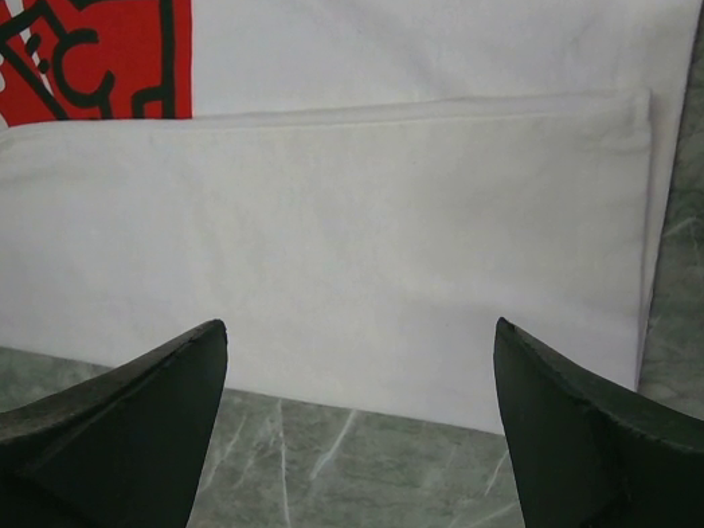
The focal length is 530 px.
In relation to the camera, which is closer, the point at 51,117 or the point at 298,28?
the point at 298,28

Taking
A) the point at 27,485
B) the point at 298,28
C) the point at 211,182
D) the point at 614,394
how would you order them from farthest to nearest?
the point at 211,182 > the point at 298,28 > the point at 614,394 > the point at 27,485

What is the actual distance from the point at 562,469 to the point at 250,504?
0.842 feet

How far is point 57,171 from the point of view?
30.0cm

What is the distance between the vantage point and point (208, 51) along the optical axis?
0.847 ft

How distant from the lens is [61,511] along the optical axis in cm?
7.4

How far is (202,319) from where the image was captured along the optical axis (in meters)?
0.287

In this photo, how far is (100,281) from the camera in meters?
0.305

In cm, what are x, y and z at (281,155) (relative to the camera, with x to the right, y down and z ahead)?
(-3.4, -5.2, 25.6)

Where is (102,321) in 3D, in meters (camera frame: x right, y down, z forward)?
(-0.144, 0.034, 0.311)

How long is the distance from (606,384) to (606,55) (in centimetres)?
16.2

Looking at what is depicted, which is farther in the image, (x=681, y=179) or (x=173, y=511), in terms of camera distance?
(x=681, y=179)

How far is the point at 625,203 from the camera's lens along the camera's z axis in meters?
0.213

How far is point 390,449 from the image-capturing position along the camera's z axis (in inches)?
10.63

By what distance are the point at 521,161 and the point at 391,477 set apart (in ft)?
0.561

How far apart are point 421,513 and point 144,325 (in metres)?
0.183

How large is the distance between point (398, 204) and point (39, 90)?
20.9 centimetres

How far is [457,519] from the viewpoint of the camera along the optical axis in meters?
0.266

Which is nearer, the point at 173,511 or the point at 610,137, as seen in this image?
the point at 173,511

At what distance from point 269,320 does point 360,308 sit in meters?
0.050

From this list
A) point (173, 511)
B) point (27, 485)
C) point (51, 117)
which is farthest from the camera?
point (51, 117)

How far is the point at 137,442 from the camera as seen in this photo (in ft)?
0.318

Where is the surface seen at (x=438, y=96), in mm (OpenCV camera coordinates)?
(38, -73, 229)
